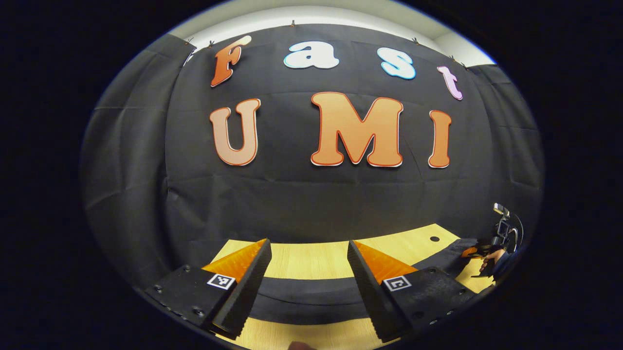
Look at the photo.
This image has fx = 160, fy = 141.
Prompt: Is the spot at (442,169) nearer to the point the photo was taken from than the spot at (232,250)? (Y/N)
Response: Y

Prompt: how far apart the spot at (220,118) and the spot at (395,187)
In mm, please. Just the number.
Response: 716

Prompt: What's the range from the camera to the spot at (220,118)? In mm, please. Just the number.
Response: 486

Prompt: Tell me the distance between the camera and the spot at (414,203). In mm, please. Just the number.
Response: 503

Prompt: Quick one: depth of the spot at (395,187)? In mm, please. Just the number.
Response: 494

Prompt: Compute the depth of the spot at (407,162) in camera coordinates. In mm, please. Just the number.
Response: 463

